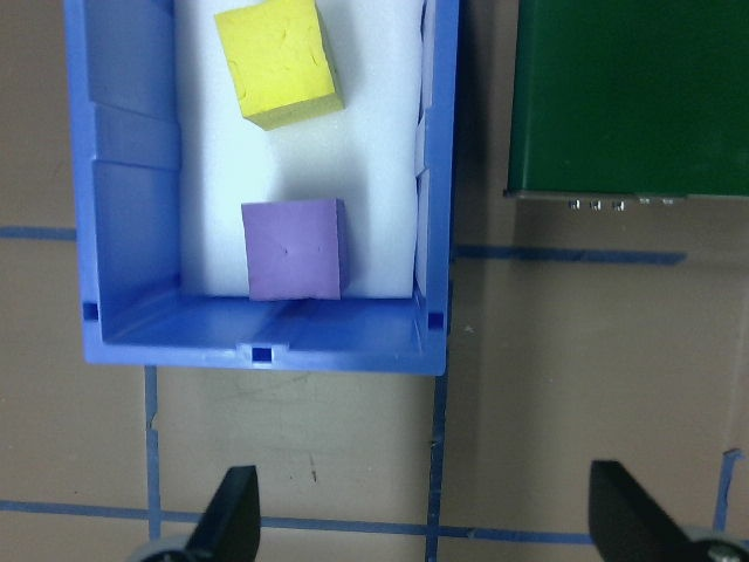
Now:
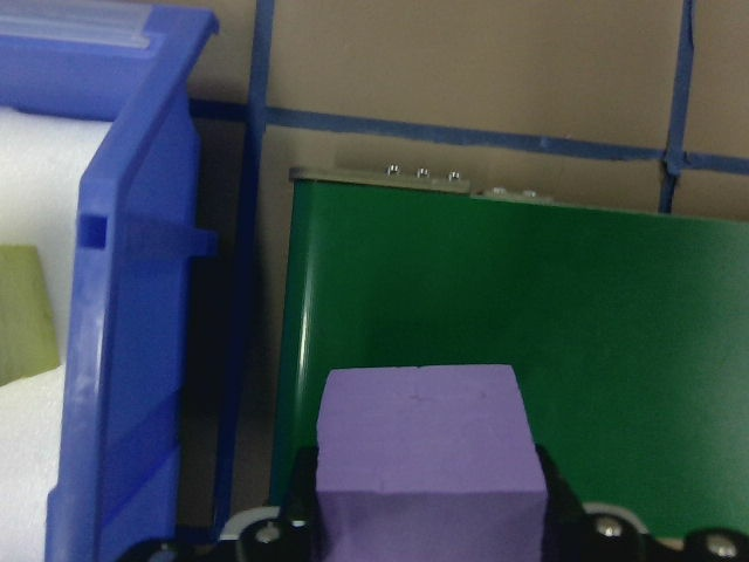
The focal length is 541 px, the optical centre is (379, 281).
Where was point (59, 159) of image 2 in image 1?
out of view
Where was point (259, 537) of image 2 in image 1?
on the gripper
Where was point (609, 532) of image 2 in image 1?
on the gripper
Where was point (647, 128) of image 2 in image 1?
out of view
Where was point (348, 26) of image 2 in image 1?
out of view
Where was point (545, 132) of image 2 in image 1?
out of view
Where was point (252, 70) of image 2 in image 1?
out of view
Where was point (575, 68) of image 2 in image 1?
out of view
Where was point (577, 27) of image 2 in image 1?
out of view
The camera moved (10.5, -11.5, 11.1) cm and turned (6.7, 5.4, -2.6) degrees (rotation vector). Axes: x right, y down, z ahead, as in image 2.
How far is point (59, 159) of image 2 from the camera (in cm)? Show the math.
Same point in image 1: out of view, so can't triangulate
Estimated depth ≈ 27.2 cm
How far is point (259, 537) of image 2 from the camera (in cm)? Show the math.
Same point in image 1: it moves with the camera, so can't triangulate
Estimated depth ≈ 10.9 cm
